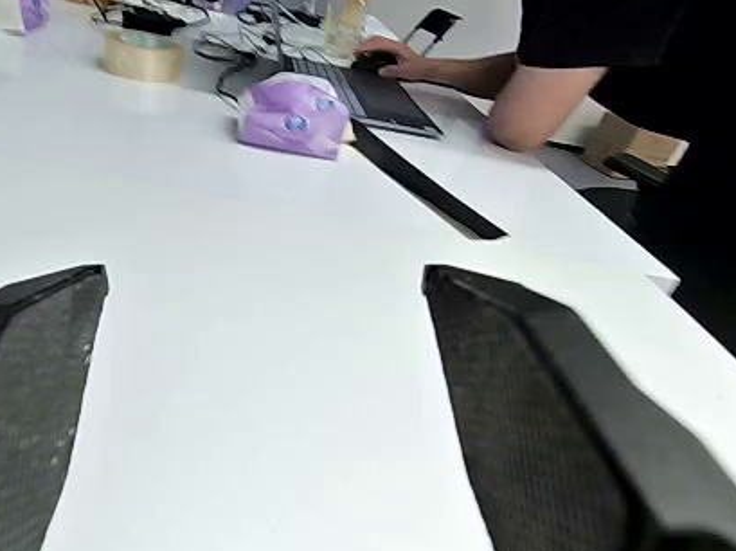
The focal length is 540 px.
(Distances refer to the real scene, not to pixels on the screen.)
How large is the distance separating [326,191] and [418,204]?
0.343ft

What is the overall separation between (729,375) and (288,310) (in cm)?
34.9

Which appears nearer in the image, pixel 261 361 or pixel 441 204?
pixel 261 361

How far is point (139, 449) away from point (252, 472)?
54mm

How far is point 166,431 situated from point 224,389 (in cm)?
4.2

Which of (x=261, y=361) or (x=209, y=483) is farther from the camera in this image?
(x=261, y=361)

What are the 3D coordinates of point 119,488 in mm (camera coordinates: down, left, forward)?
(93, 107, 228)

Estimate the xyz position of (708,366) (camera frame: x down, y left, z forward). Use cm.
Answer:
(6.9, -26.0, 47.7)

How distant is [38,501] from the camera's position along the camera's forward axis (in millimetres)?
72

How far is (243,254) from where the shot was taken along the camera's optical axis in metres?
0.412

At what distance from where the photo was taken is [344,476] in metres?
0.274

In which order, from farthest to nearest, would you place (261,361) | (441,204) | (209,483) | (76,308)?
(441,204) → (261,361) → (209,483) → (76,308)

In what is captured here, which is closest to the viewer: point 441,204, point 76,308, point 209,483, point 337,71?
point 76,308

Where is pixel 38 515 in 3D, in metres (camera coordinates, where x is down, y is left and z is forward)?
(0.034, 0.046, 0.072)

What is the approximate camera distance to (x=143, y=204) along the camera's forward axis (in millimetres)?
432

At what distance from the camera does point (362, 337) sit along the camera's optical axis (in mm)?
372

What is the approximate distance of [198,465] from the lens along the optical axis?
25.1 cm

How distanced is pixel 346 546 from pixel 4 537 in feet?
0.667

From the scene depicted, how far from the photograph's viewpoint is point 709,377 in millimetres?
464

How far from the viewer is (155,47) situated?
72.6cm

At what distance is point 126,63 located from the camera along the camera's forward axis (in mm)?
679

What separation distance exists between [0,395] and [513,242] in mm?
558

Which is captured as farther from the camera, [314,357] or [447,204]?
[447,204]
